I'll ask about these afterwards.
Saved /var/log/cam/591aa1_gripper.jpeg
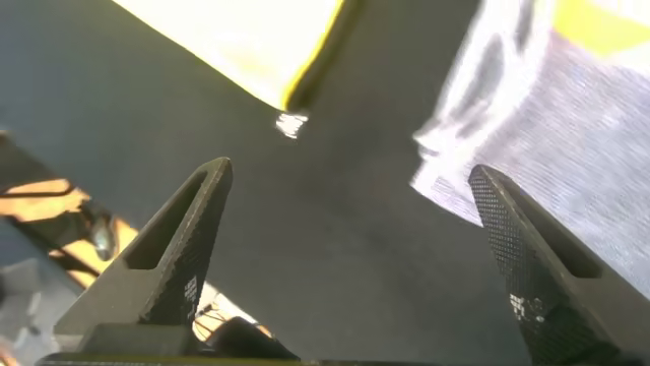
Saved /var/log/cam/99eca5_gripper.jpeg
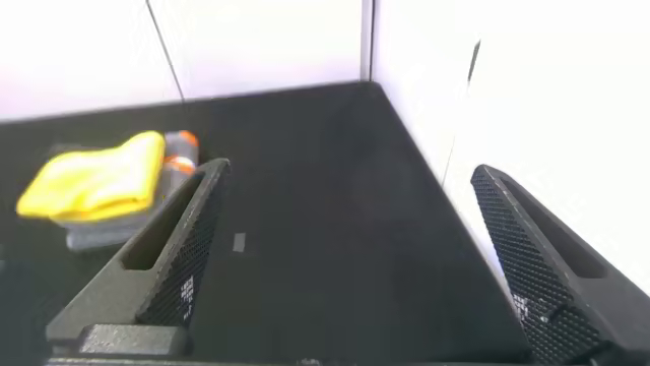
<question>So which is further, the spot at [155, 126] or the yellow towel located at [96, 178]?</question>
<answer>the spot at [155, 126]</answer>
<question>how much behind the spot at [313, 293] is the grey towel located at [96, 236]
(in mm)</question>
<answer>63 mm</answer>
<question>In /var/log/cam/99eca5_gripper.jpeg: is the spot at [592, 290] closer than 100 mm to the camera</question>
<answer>yes</answer>
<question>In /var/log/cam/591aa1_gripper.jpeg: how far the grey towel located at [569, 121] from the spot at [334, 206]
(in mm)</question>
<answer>149 mm</answer>
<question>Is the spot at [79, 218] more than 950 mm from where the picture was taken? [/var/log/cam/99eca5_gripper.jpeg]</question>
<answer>no</answer>
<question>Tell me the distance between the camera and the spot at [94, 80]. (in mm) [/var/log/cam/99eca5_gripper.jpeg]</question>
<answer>669 mm</answer>
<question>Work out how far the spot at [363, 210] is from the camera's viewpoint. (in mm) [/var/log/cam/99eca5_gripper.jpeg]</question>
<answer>456 mm</answer>
